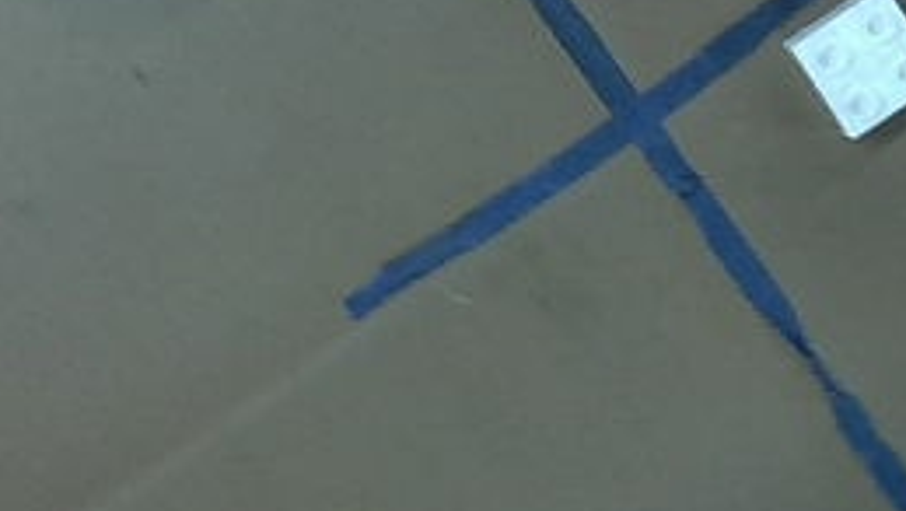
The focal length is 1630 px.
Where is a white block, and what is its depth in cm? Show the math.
Location: (865, 54)
Edges: (834, 13), (898, 109)
Span in the image = sqrt((898 - 834)**2 + (109 - 13)**2) = 115 px
Actual span ~ 3.2 cm
Depth = focal length * actual span / span in the image = 1630 * 3.2 / 115 = 45.4 cm
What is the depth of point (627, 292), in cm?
47.8
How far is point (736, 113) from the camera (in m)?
0.474
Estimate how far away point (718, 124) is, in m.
0.474
